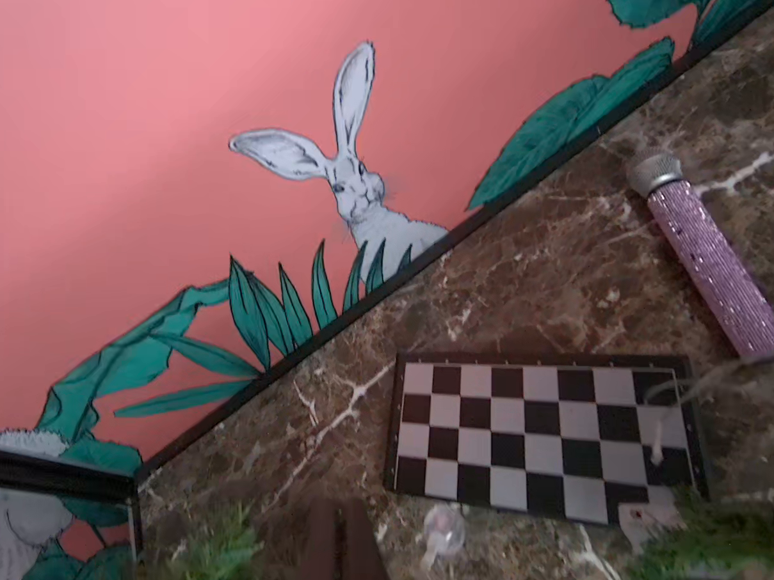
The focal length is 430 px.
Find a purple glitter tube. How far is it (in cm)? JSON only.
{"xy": [759, 338], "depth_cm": 37.5}
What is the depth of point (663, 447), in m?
0.371
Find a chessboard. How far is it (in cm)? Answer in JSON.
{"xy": [512, 434], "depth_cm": 42.6}
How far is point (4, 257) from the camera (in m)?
0.395
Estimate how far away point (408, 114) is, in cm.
48.3
